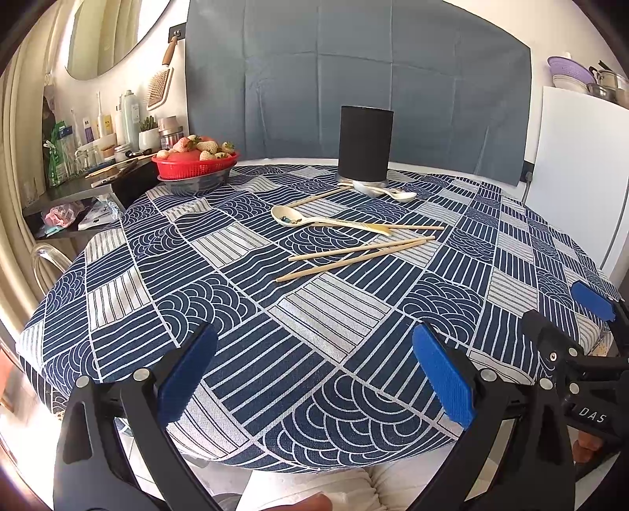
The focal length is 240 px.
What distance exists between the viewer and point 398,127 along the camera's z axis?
58.9 cm

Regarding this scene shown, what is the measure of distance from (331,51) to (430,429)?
2.423ft

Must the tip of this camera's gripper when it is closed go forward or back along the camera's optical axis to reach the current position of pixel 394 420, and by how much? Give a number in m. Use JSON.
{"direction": "back", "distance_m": 0.019}

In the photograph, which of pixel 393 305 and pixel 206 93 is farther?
pixel 206 93

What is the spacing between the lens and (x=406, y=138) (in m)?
0.61

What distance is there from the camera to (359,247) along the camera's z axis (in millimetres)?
260

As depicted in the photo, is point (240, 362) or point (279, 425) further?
point (240, 362)

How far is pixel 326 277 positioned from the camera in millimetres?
223

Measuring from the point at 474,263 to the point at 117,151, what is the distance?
859mm

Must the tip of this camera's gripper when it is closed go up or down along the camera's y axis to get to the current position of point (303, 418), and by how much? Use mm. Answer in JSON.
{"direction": "down", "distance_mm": 57}

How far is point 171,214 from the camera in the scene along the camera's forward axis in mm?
325

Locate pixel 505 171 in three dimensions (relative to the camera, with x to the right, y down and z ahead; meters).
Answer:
(0.707, -0.310, 0.641)

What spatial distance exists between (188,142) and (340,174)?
30.5 centimetres

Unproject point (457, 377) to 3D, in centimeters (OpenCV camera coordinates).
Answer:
(5.1, 4.3, 6.6)

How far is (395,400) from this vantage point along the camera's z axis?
4.82 inches

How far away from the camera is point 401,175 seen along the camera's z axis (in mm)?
554

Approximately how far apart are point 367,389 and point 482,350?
0.10 metres

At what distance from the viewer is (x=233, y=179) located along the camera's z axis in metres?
0.47

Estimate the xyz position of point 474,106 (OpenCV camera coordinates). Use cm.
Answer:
(50.7, -47.2, 52.8)

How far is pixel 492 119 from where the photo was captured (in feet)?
1.78

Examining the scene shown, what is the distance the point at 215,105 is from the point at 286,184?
1.225 feet

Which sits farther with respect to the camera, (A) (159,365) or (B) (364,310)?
(B) (364,310)

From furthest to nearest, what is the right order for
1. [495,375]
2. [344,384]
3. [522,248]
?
[522,248], [344,384], [495,375]

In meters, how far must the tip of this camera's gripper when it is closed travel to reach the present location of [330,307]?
0.06

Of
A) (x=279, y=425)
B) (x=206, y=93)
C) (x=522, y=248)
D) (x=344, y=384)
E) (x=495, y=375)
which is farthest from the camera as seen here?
(x=206, y=93)

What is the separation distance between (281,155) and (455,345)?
24.90 inches

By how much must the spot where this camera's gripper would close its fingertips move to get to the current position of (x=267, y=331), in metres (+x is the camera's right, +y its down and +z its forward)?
(-0.033, 0.020, 0.037)
